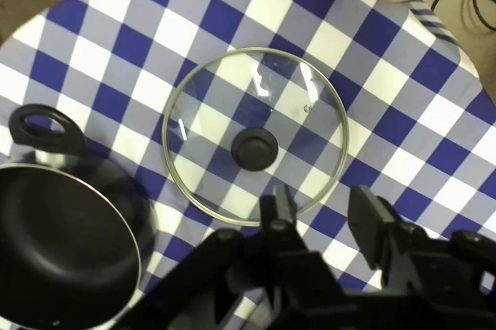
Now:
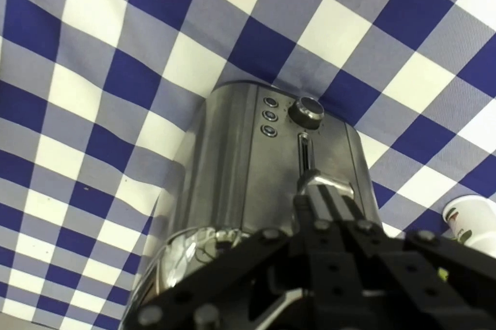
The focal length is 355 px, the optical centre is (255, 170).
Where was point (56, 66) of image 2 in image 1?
hidden
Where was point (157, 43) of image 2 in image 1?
hidden
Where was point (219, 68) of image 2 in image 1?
hidden
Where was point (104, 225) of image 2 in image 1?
out of view
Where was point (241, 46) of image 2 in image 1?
hidden
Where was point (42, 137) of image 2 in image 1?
hidden
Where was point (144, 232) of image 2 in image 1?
out of view
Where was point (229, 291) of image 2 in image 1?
on the gripper
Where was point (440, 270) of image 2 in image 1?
on the gripper
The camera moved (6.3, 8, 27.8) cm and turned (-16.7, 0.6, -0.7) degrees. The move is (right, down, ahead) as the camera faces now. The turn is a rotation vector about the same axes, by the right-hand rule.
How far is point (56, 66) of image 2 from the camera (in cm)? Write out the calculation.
Same point in image 1: hidden, so can't triangulate
Estimated depth: about 31.3 cm
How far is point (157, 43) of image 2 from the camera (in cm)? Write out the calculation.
Same point in image 1: hidden, so can't triangulate
Estimated depth: about 29.6 cm
